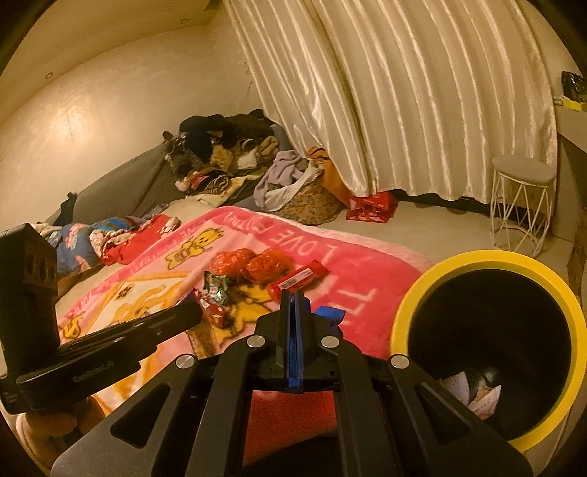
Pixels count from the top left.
depth to the surface at (319, 159) (feet): 4.9
farther item, the surface at (357, 313) vs the surface at (437, 177): surface at (437, 177)
the surface at (408, 163) camera distance (feet): 3.9
